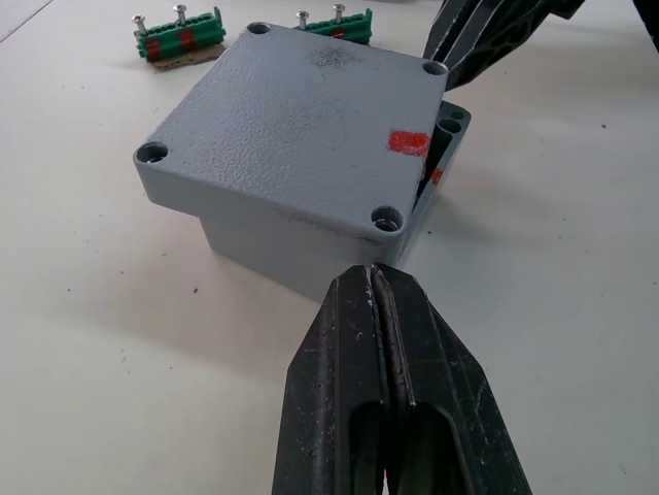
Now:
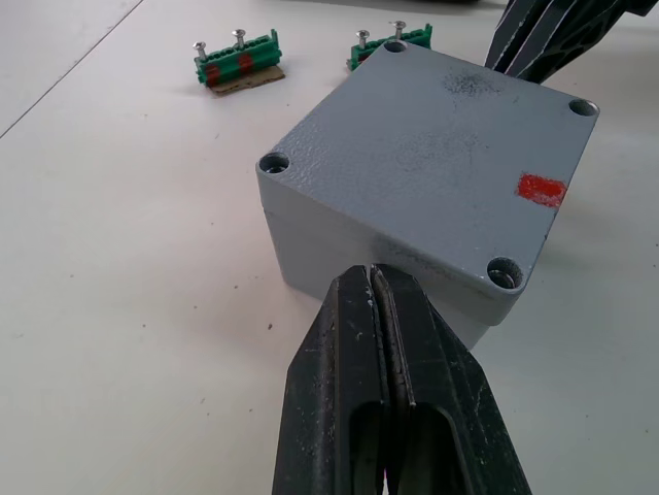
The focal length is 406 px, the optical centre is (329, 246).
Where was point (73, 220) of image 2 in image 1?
[2, 189]
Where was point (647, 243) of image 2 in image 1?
[553, 219]
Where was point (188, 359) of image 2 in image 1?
[113, 321]
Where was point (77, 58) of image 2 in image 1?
[13, 26]
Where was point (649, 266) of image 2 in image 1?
[552, 239]
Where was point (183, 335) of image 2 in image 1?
[109, 299]
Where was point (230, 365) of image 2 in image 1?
[153, 327]
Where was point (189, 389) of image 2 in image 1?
[112, 349]
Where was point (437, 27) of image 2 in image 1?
[380, 13]
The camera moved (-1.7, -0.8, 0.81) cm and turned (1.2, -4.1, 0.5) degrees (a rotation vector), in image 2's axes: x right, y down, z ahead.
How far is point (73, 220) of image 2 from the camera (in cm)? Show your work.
Match in image 1: (2, 189)
Lens distortion: too large to triangulate
Estimated depth ~ 17.1 cm
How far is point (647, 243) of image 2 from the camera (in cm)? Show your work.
Match in image 1: (553, 219)
Lens distortion: small
Corrected for the turn = (553, 219) rotated by (-1.2, 4.1, -0.5) degrees = (592, 224)
Disparity in x = 592 - 647 = -55 px
Pixels from centre = 592 - 329 = 263 px
Depth = (focal length * move right - pixels from centre * move ahead) / disparity = (406 * (-1.7) - 263 * 0.81) / (-55) = (-690.2 - 213.03) / (-55) = -903.23 / (-55) = 16.4 cm
